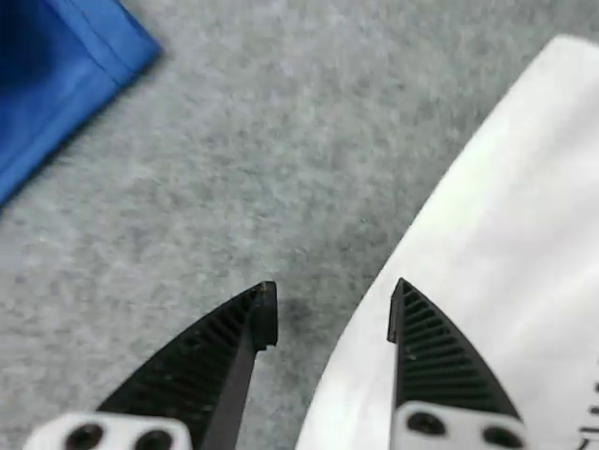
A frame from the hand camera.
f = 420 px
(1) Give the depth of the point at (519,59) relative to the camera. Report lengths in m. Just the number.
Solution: 0.13
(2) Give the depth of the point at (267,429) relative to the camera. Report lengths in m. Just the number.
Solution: 0.14
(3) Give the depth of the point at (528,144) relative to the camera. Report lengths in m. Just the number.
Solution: 0.12
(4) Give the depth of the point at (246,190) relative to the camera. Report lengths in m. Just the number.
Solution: 0.14
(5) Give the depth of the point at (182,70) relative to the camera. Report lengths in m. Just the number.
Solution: 0.14
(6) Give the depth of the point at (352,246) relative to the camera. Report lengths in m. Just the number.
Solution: 0.14
